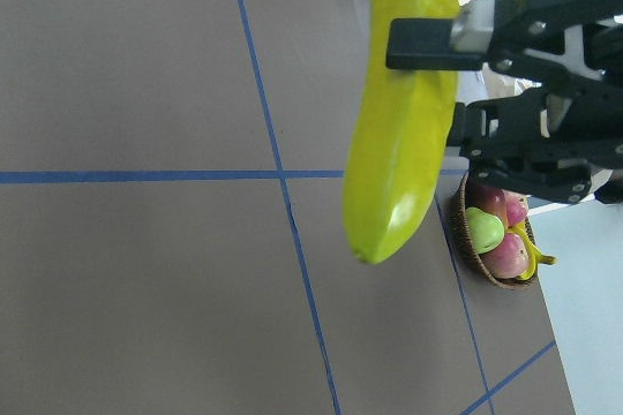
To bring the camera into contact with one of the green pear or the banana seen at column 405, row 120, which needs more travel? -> the green pear
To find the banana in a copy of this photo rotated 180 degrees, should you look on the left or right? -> left
